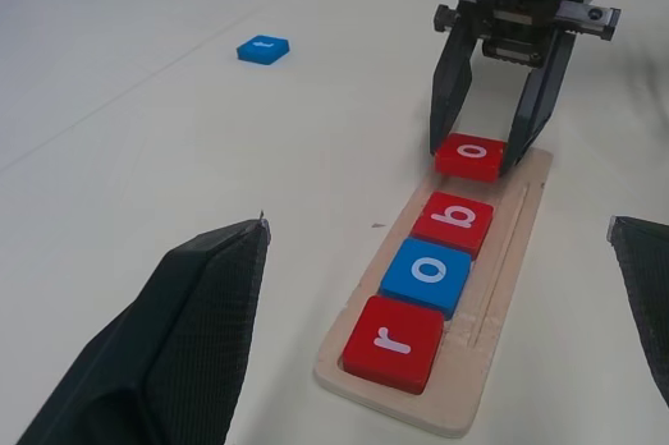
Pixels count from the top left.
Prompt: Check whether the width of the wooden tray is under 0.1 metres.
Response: Yes

